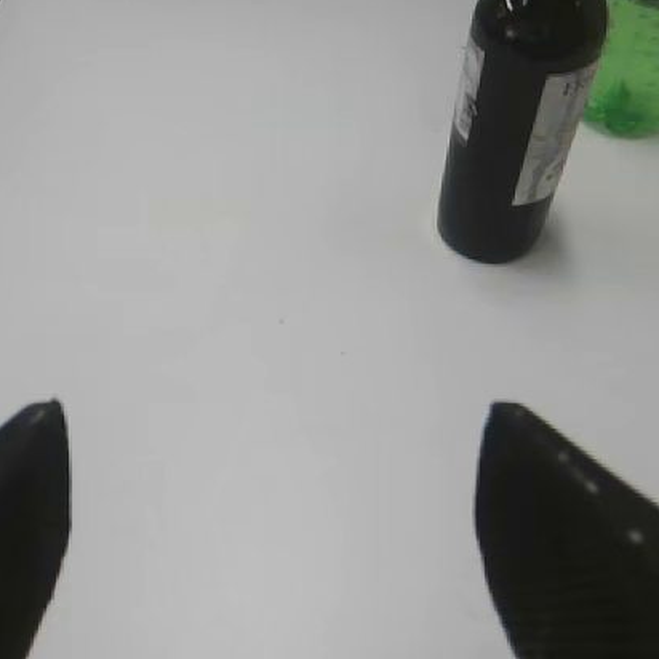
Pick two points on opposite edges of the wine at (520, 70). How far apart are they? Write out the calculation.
Real size ≈ 5.5 cm
Opposite edges: (466, 58), (589, 87)
Apparent size = √((589 - 466)² + (87 - 58)²) = 126 px
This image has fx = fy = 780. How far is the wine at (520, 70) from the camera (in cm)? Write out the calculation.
Depth = focal length × real size / apparent size = 780 × 5.5 / 126 = 34.0 cm
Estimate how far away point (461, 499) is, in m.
0.34
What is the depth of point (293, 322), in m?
0.41
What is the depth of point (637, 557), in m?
0.08
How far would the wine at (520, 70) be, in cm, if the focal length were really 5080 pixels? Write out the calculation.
Depth = focal length × real size / apparent size = 5080 × 5.5 / 126 = 221.7 cm
